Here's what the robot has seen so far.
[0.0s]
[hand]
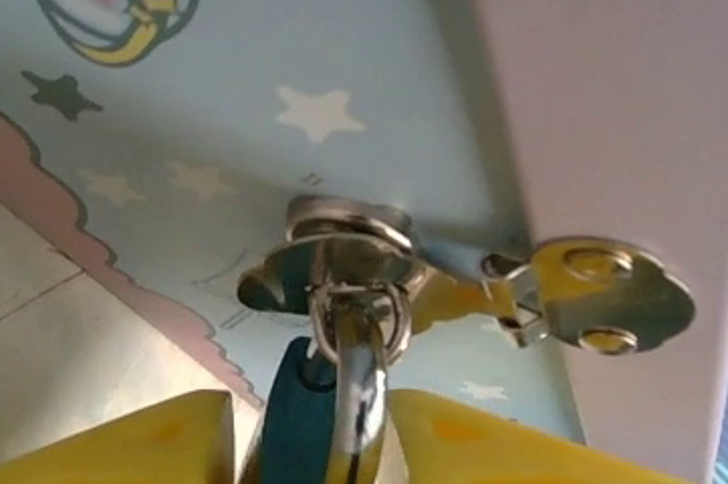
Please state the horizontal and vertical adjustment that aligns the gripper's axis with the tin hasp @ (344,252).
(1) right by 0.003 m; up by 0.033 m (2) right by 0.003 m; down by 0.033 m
(1)
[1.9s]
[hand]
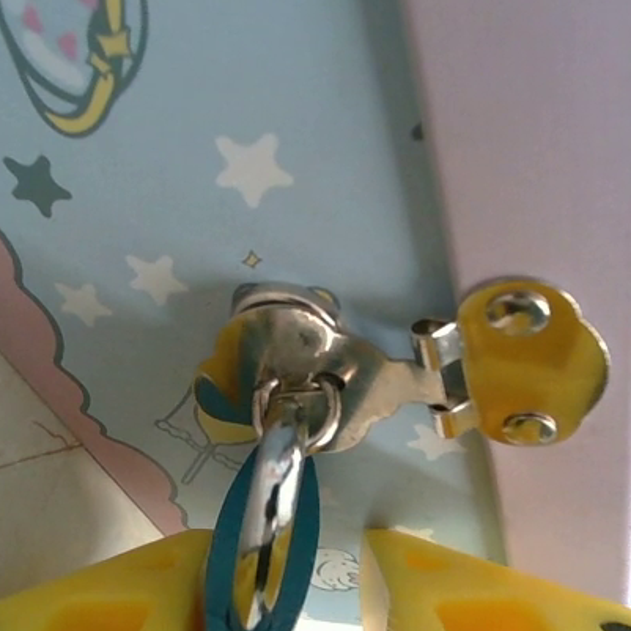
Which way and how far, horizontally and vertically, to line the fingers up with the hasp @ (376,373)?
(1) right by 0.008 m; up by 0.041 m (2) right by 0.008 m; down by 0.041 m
(1)
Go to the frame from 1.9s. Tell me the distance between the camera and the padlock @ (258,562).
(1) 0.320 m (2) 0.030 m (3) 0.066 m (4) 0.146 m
(3)
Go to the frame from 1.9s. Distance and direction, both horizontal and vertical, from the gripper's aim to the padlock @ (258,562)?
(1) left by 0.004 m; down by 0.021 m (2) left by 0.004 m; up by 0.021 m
(2)
